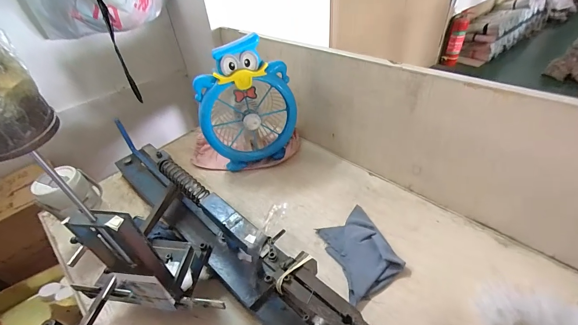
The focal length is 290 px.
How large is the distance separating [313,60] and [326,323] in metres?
0.529

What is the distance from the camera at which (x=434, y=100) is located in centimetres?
49.8

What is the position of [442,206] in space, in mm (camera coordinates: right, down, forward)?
(325, 93, 603)

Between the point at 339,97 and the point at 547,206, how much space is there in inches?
16.43

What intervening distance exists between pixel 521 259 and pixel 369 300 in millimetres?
275

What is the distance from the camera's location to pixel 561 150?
1.358ft

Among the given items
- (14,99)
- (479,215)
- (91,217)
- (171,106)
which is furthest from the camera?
(171,106)

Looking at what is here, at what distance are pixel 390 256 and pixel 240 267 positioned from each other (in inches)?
10.35

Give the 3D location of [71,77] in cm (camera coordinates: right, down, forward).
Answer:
(-66.6, -26.0, 87.2)

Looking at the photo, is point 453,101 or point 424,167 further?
point 424,167

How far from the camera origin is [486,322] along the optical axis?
1.394 feet

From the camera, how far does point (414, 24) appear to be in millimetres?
2117

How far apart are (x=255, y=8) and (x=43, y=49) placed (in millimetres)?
806

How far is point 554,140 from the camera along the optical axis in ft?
1.352

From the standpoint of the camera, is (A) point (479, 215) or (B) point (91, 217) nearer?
(B) point (91, 217)

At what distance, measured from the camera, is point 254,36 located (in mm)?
579

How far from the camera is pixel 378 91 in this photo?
0.573m

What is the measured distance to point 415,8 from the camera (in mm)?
2042

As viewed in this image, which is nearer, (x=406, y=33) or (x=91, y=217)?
(x=91, y=217)

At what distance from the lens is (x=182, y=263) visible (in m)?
0.419

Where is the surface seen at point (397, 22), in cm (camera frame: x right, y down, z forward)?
(78.1, -101.2, 205.2)

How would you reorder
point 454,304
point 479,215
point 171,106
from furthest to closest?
point 171,106, point 479,215, point 454,304

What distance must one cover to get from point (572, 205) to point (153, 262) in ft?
2.014
